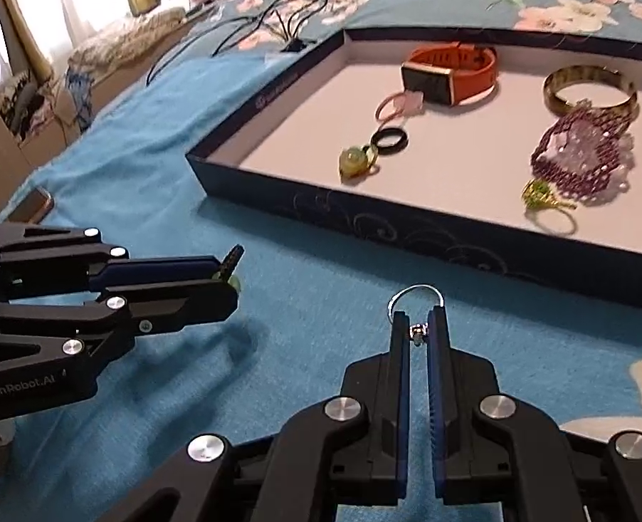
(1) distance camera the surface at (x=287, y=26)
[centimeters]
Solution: It's about 83.7 centimeters away.
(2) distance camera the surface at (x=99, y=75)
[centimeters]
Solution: It's about 185.7 centimeters away.
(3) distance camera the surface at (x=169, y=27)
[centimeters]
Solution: It's about 200.9 centimeters away.
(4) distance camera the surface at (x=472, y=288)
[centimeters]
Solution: It's about 17.2 centimeters away.
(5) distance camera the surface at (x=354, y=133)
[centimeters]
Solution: It's about 27.5 centimeters away.
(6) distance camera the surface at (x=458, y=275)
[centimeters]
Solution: It's about 17.9 centimeters away.
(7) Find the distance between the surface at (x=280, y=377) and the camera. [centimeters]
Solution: Looks like 17.7 centimeters.
